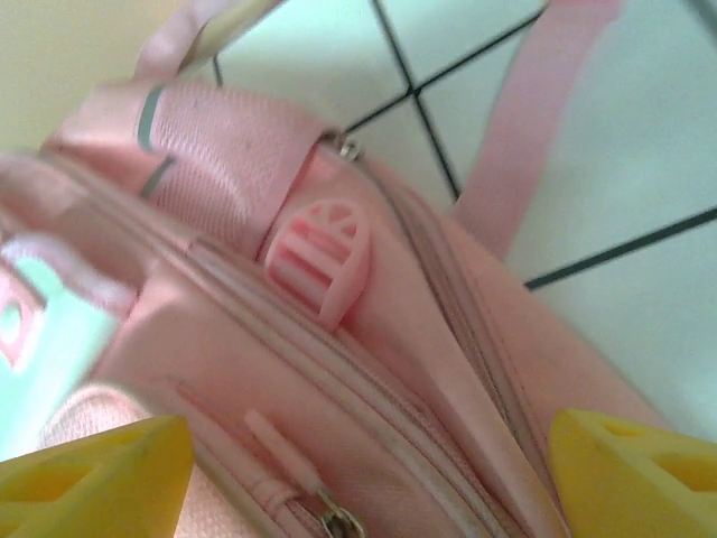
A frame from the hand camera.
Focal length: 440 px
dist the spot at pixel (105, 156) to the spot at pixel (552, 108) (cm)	19.8
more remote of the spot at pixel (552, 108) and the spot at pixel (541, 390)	spot at pixel (552, 108)
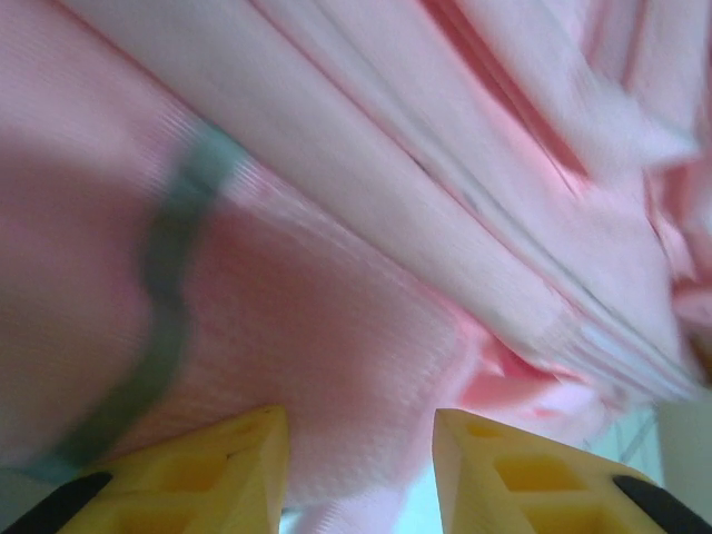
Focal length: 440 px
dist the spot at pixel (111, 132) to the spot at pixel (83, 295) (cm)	2.3
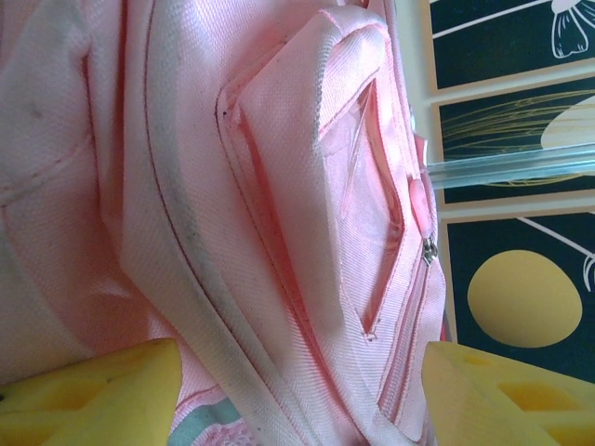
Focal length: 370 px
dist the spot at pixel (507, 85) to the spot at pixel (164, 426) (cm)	59.3
